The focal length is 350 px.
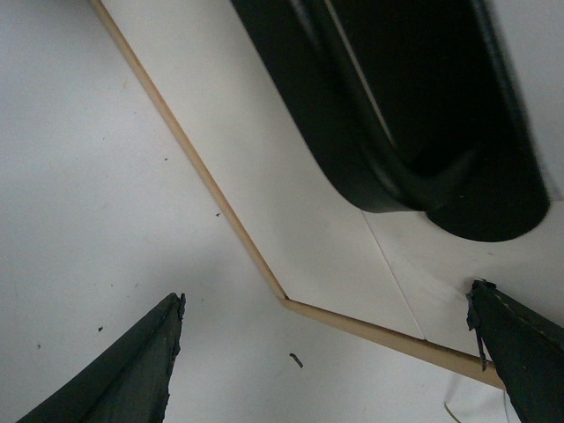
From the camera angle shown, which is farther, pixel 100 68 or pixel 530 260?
pixel 100 68

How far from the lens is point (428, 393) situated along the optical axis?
0.32 m

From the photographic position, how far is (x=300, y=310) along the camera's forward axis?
0.710 ft

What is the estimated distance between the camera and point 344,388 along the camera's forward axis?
0.868ft

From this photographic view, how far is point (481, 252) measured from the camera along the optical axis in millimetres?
91

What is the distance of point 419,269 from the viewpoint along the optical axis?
112 mm

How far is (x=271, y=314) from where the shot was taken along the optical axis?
9.17 inches

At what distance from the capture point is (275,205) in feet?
0.52

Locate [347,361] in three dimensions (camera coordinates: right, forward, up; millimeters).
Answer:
(50, 268, -112)

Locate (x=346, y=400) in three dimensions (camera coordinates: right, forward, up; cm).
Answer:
(4.9, 26.6, -14.1)

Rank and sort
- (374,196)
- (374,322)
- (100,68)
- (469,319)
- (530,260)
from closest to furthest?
(374,196) < (530,260) < (469,319) < (374,322) < (100,68)

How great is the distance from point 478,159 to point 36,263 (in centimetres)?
18.5

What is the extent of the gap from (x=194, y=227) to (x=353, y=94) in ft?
0.56

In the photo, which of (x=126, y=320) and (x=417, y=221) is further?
(x=126, y=320)

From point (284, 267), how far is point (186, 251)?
0.06 m

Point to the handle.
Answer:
(397, 115)

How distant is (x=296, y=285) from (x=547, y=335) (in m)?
0.13

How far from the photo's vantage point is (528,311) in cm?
8.3
